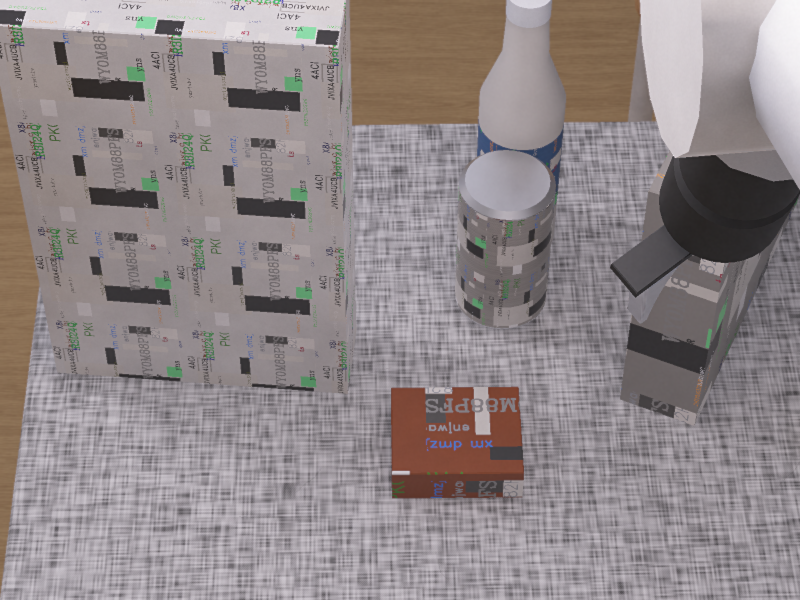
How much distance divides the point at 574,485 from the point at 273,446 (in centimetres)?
20.6

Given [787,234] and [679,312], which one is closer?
[679,312]

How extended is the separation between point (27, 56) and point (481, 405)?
0.390 metres

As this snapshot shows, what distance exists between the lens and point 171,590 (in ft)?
4.314

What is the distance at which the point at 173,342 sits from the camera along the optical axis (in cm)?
139.4

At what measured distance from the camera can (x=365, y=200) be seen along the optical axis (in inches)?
60.69

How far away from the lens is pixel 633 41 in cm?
292.6

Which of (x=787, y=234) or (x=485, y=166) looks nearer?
(x=485, y=166)

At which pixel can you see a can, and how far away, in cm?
[504, 238], 138.1 cm

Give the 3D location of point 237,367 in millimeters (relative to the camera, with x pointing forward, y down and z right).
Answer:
(1408, 47, -112)

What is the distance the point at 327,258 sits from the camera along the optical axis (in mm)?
1314

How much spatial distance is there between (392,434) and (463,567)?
0.102 meters

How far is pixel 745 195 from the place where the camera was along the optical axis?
819mm

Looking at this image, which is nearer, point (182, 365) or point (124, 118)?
point (124, 118)

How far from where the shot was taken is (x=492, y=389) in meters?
1.386

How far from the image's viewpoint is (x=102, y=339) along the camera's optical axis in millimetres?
1398

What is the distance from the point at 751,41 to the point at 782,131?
4.2 cm

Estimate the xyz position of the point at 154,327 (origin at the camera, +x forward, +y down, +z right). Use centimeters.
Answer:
(138.3, 1.9, -16.6)
